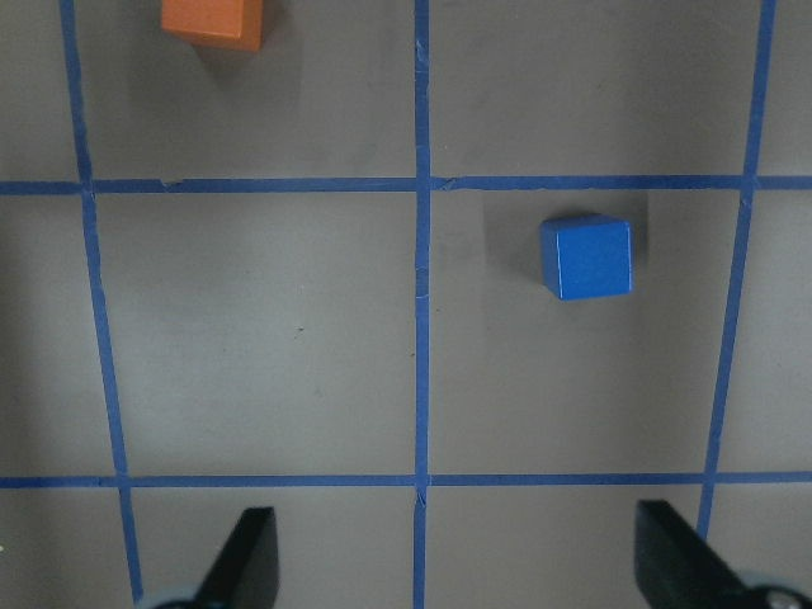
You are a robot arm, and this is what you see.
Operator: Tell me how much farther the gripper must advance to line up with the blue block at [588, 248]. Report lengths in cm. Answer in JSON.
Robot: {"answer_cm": 23.9}
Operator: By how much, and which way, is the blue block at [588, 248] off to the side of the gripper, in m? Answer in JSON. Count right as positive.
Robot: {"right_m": 0.104}
